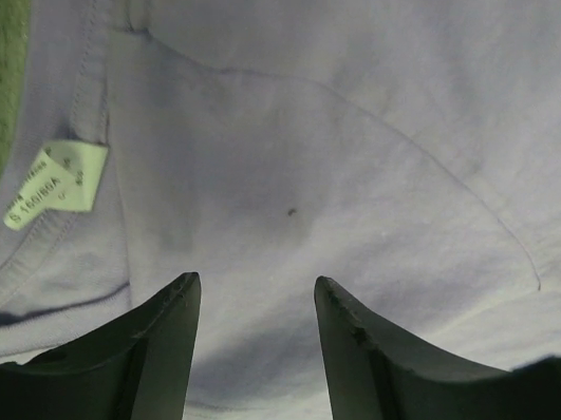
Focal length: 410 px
**Question:** Estimate the camera's range to the purple cloth near (346, 164).
A: 10.4 cm
B: 16.2 cm
**Answer:** B

**Question:** The surface at (425, 260) vs the surface at (62, 18), which is nearer the lens?
A: the surface at (425, 260)
B: the surface at (62, 18)
**Answer:** B

**Question:** Looking at this photo, what's the depth of the white neck label near (55, 183)?
A: 27.3 cm
B: 13.8 cm
**Answer:** B

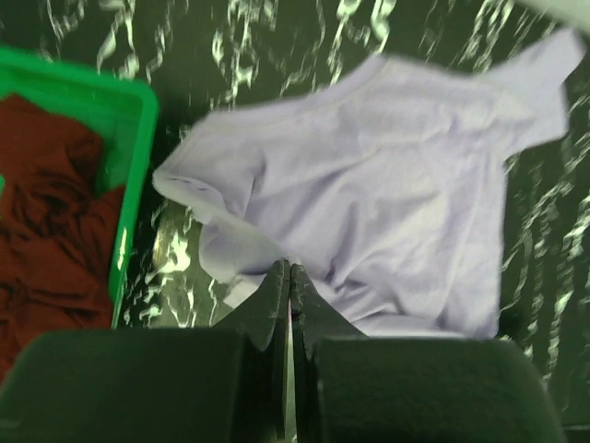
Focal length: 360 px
**Question:** Estimate the camera's range to the surface at (161, 195).
A: 137.8 cm
B: 70.9 cm
C: 18.8 cm
D: 36.5 cm
**Answer:** D

**Question:** The surface at (17, 259) vs the surface at (86, 44), which is nearer the lens?
A: the surface at (17, 259)
B: the surface at (86, 44)
**Answer:** A

**Question:** Looking at this photo, what's the depth of the tray wall near (138, 157)?
A: 30.2 cm
B: 54.4 cm
C: 16.8 cm
**Answer:** A

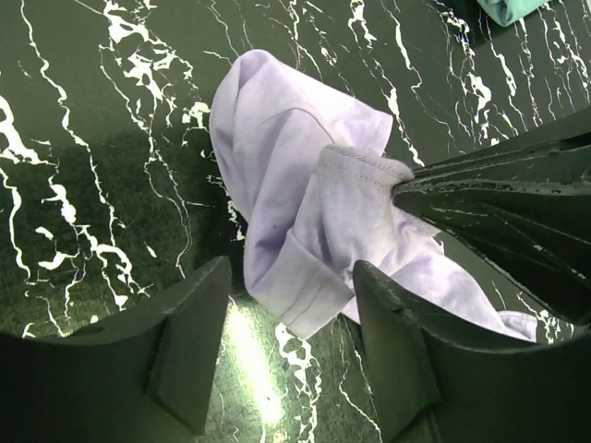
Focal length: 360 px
**Question:** Estimate the camera's range to the surface at (125, 389).
A: 1.4 cm
B: 6.1 cm
C: 2.9 cm
D: 0.7 cm
**Answer:** B

**Question:** The surface at (466, 37) vs the lavender shirt near (295, 185), which is nearer the lens?
A: the lavender shirt near (295, 185)
B: the surface at (466, 37)
**Answer:** A

**Question:** Looking at this photo, what's the depth of the surface at (500, 322)?
A: 6.8 cm
B: 30.1 cm
C: 14.3 cm
**Answer:** B

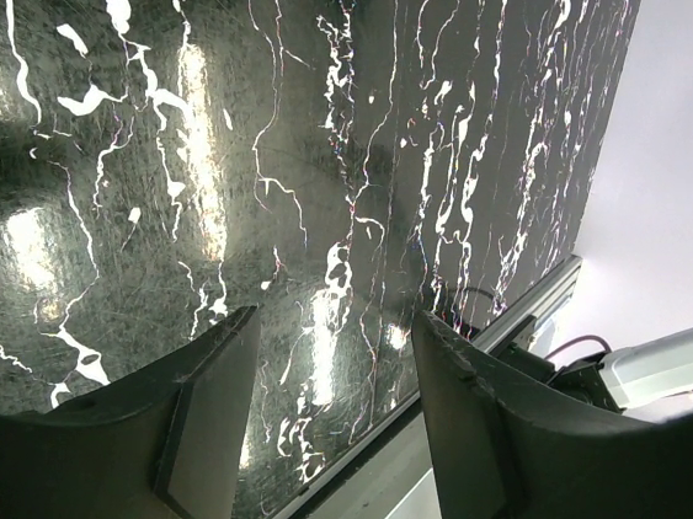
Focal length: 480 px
**Question:** Estimate the camera's range to the surface at (523, 312).
A: 67.3 cm
B: 36.4 cm
C: 19.7 cm
D: 10.7 cm
**Answer:** A

**Question:** The aluminium rail near (524, 314) vs the surface at (339, 503), which is nearer the lens?
A: the aluminium rail near (524, 314)
B: the surface at (339, 503)
**Answer:** B

**Question:** Looking at this photo, what's the depth of the surface at (479, 192)?
A: 44.1 cm
B: 88.8 cm
C: 10.9 cm
D: 21.9 cm
**Answer:** A

